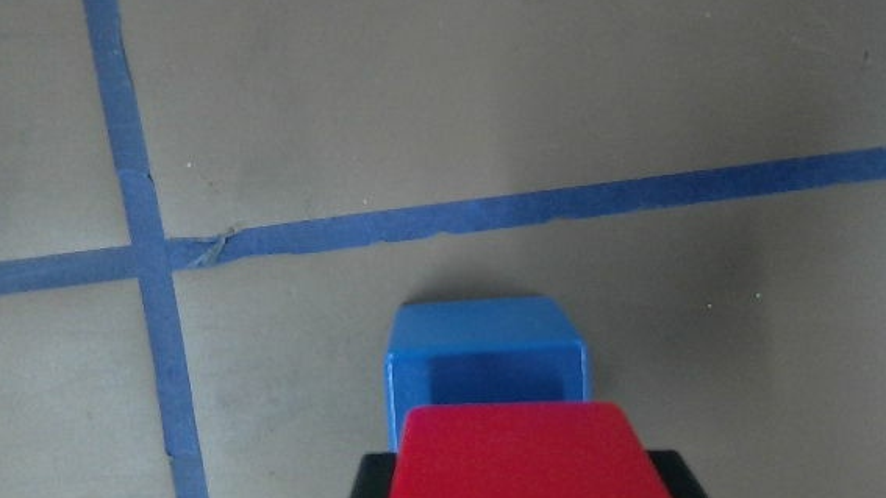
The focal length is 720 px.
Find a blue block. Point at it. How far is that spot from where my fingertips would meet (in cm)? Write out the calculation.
Where the fingertips would meet: at (520, 495), depth: about 16.0 cm
Blue block: at (486, 345), depth: about 17.7 cm
Forward = object depth - fingertip depth = 17.7 - 16.0 = 1.7 cm
Right of the fingertips: about -0.7 cm
Down from the fingertips: about -3.0 cm
Total distance = sqrt(forward^2 + right^2 + down^2) = sqrt(1.7^2 + (-0.7)^2 + (-3.0)^2) = 3.5 cm
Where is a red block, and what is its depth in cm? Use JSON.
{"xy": [535, 489], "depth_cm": 12.5}
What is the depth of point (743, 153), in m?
0.220
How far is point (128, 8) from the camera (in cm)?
20.8
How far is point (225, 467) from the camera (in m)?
0.226
